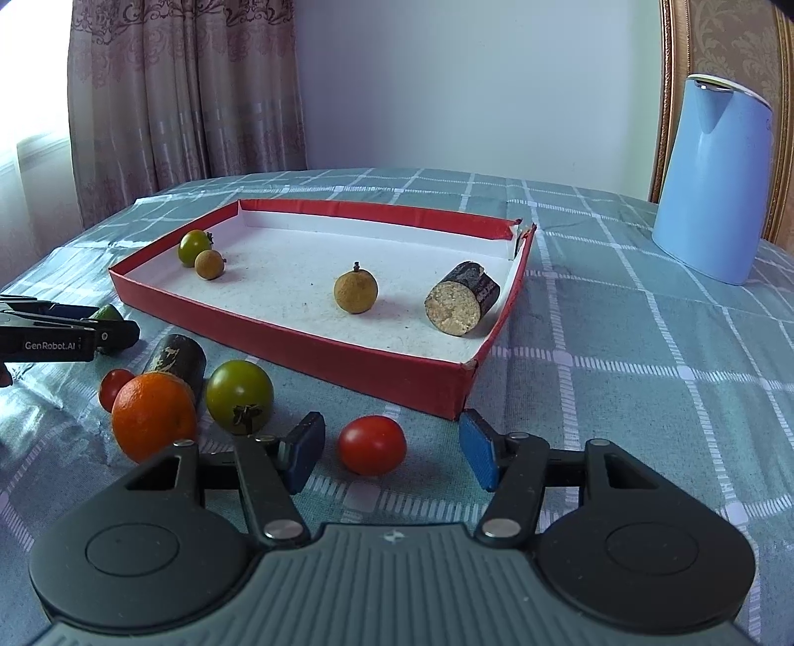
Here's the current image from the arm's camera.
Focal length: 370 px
- If this image were projected onto a thin translucent screen, which side of the green tomato near (238, 391) would the red tomato near (370, 445) seem to be on, right or left, to someone standing behind the screen?
- Left.
- Suppose the green tomato near (238, 391) and the red tomato near (370, 445) swapped positions. From the camera's view, which side of the red tomato near (370, 445) would the green tomato near (238, 391) sit on, left or right?
- Right.
- Rotate the picture 90 degrees anticlockwise: which edge, top or bottom, is the red tray near (271, 308) now closer to?
- Bottom.
